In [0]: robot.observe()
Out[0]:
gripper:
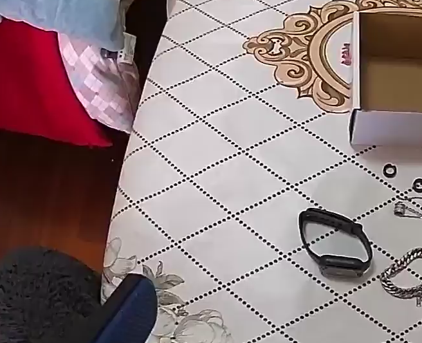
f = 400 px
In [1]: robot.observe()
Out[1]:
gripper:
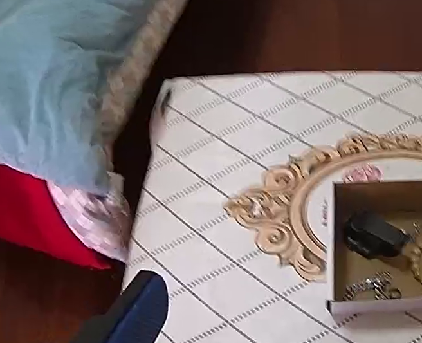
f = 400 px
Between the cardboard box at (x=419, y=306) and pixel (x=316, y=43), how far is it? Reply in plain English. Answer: The real-world distance between pixel (x=316, y=43) and the cardboard box at (x=419, y=306) is approximately 1055 mm.
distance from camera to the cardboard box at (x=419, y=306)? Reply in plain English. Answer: The range from the camera to the cardboard box at (x=419, y=306) is 318 mm.
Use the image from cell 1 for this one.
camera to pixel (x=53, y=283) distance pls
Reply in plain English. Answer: Pixel (x=53, y=283) lies at roughly 997 mm from the camera.
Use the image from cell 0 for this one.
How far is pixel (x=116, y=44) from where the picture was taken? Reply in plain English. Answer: Pixel (x=116, y=44) sits 550 mm from the camera.
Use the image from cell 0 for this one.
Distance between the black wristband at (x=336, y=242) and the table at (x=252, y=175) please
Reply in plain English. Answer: The distance from the black wristband at (x=336, y=242) to the table at (x=252, y=175) is 105 mm.
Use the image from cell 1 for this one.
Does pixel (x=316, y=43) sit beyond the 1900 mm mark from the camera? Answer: No.
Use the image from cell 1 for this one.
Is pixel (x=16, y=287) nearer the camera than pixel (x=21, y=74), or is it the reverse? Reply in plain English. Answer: Out of pixel (x=16, y=287) and pixel (x=21, y=74), closest to the camera is pixel (x=21, y=74).
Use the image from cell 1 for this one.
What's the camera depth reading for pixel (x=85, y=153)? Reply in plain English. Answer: From where the picture was taken, pixel (x=85, y=153) is about 521 mm away.
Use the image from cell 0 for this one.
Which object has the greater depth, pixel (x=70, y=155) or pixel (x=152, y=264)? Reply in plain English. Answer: Depth comparison of pixel (x=70, y=155) and pixel (x=152, y=264): the farther is pixel (x=70, y=155).
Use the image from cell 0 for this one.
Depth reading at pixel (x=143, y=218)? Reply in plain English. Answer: In camera coordinates, pixel (x=143, y=218) has a depth of 399 mm.
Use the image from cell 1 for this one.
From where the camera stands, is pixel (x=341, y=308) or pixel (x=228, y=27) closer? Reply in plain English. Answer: Between pixel (x=228, y=27) and pixel (x=341, y=308), the nearer to the camera turns out to be pixel (x=341, y=308).
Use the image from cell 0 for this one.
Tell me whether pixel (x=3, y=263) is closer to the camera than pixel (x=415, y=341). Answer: No.
